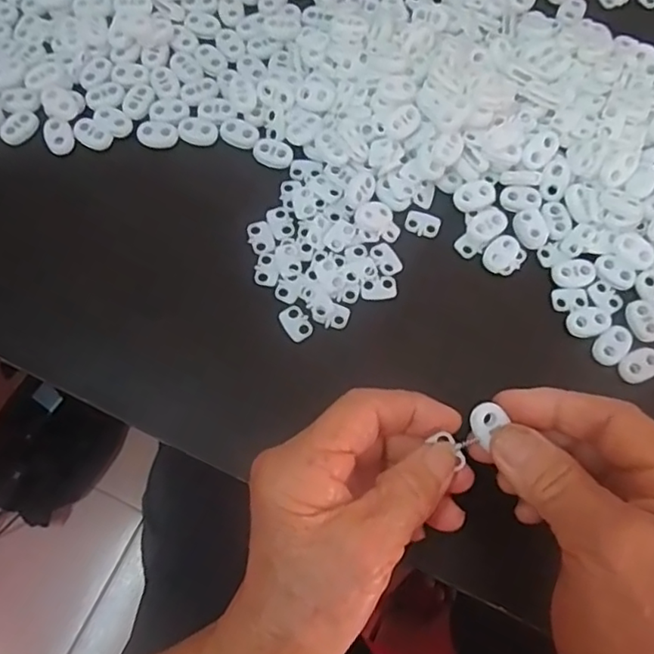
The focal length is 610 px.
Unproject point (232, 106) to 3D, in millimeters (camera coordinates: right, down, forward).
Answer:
(-54, -126, 352)

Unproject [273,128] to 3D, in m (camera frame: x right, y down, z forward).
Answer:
(-0.030, -0.112, 0.348)

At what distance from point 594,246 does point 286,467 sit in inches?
8.45

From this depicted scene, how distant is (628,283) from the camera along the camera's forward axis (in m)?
0.326

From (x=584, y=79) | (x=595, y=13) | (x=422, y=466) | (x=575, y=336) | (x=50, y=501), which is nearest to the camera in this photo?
(x=422, y=466)

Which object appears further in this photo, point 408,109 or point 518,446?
point 408,109

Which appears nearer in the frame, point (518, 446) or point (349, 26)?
point (518, 446)

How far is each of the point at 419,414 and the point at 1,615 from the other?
1.052 metres

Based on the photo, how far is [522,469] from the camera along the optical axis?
23.5 cm

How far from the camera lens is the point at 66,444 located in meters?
0.993

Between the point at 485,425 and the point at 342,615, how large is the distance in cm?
9.3

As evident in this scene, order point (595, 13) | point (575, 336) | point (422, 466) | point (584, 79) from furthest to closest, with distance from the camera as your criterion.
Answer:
point (595, 13), point (584, 79), point (575, 336), point (422, 466)

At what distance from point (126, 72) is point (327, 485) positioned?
0.906ft

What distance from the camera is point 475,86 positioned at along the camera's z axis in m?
0.335

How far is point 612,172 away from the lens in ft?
1.083

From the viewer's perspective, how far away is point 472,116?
0.331 meters

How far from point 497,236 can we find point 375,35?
0.137 m

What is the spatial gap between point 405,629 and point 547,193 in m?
0.613

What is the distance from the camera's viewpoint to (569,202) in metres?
0.335

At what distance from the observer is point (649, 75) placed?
0.356m

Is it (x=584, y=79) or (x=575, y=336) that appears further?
(x=584, y=79)

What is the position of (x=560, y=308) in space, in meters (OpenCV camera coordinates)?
(0.123, -0.010, 0.322)

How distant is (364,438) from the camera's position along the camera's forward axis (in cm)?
22.6
